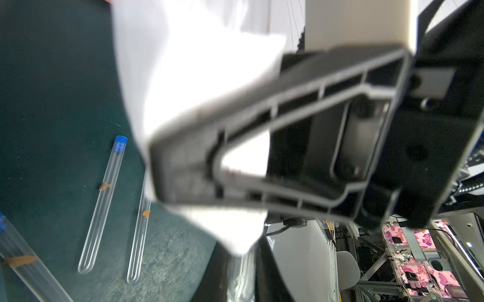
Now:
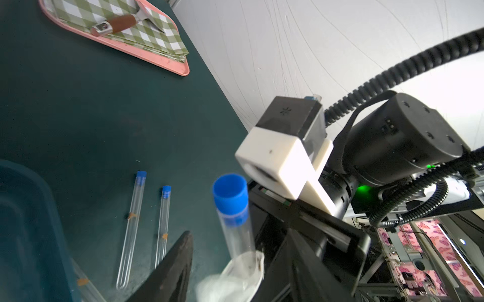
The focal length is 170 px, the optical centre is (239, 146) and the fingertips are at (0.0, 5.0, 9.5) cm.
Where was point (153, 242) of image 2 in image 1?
[132, 220]
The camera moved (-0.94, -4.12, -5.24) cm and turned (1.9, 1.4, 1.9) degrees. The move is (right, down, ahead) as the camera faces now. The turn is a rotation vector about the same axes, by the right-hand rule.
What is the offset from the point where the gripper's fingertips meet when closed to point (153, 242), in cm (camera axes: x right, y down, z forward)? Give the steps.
In image 1: (132, 220)
Lens distortion: small
With the camera's turn undone = (132, 220) rotated by (-1.9, -1.4, -1.9) degrees = (127, 232)
Parallax in x = 127 - 153 = -26 px
Pixels from centre = 127 - 239 = -112 px
Depth = (focal length · move right - pixels from centre · move ahead) / parallax = (170 · (-0.94) - (-112) · (-5.24)) / (-26) = (-159.8 - 586.88) / (-26) = -746.68 / (-26) = 28.7 cm
Right of the camera ≈ -14.5 cm
Down from the camera ≈ 15.4 cm
From the fingertips = (right, down, depth) - fingertips = (-14.5, 15.4, 28.7) - (0.0, 5.0, 9.5) = (-14.5, 10.4, 19.2) cm
Between the fingers? no
